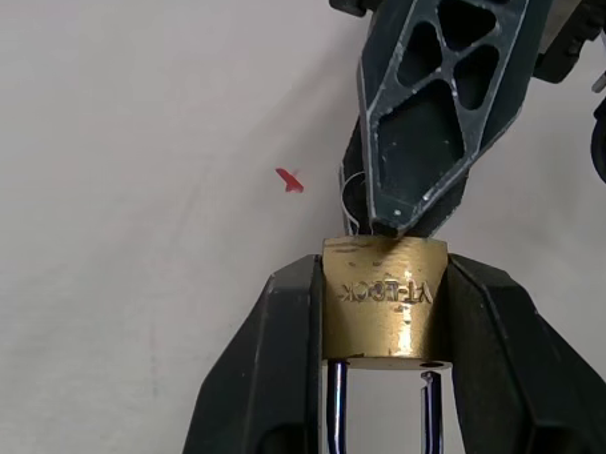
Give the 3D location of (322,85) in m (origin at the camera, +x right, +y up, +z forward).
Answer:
(0.010, 0.067, 0.251)

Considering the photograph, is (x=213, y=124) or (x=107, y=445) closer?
(x=107, y=445)

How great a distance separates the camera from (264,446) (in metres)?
0.058

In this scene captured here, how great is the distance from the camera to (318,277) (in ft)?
0.291

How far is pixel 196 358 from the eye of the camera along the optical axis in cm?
18.2

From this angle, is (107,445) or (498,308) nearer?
(498,308)

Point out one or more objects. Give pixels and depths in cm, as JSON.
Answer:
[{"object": "brass padlock", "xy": [384, 298], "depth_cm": 8.7}]

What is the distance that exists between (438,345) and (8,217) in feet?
0.612

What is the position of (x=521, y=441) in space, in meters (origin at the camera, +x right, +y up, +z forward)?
(0.026, -0.025, 0.059)

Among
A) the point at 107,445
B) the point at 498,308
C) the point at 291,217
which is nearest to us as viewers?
the point at 498,308

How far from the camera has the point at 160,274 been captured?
19.9 centimetres

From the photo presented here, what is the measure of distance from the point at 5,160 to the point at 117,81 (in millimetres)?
61

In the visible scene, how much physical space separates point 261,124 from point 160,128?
0.146ft

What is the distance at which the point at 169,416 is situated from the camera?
0.558 ft

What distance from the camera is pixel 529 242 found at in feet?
0.724

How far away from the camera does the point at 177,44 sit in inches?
10.43

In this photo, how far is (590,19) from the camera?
0.382ft

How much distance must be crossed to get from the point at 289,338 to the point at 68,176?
0.184 m
